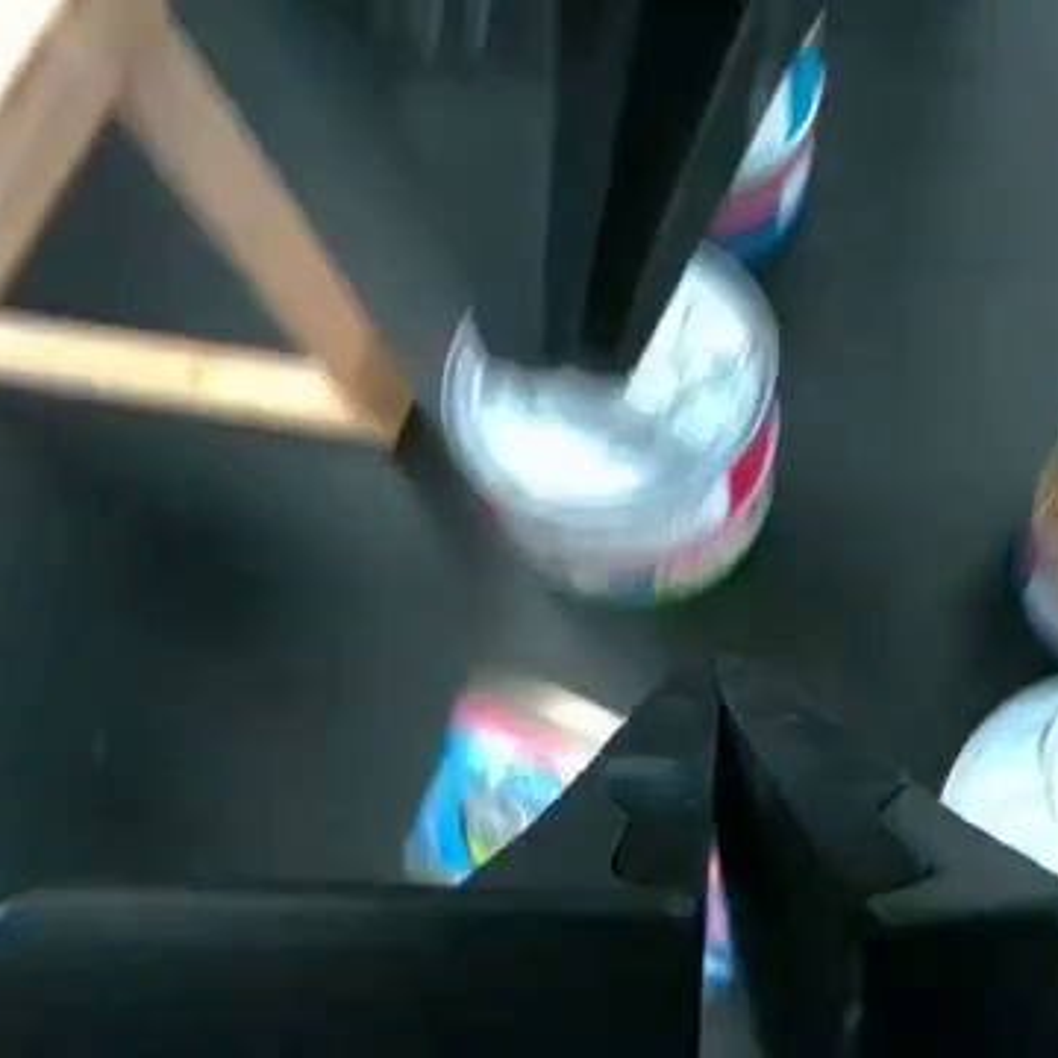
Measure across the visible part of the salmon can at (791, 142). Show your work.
Real size ≈ 6.2 cm
Endpoints: (738, 258), (825, 72)
Apparent size = √((825 - 738)² + (258 - 72)²) = 205 px
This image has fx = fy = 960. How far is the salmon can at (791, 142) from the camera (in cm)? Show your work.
Depth = focal length × real size / apparent size = 960 × 6.2 / 205 = 29.0 cm
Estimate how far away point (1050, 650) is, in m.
0.26
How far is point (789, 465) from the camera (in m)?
0.30
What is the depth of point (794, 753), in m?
0.08
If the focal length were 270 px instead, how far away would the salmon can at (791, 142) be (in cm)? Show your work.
Depth = focal length × real size / apparent size = 270 × 6.2 / 205 = 8.2 cm
